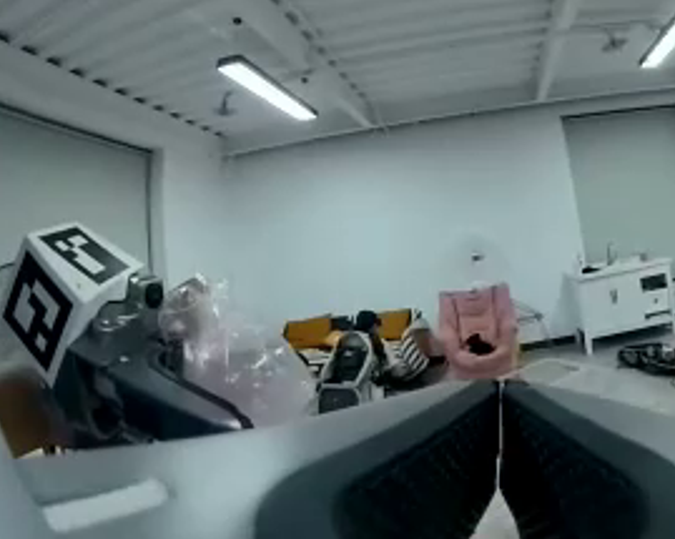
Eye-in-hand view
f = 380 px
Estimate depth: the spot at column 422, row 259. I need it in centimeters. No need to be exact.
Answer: 398 cm
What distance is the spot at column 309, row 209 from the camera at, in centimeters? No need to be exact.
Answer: 447 cm
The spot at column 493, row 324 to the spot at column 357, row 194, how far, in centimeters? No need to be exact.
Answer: 210 cm
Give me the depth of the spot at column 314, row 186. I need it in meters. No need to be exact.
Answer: 4.44 m
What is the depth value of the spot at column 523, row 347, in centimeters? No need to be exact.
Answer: 361 cm
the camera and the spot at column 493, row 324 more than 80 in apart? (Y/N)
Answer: Y
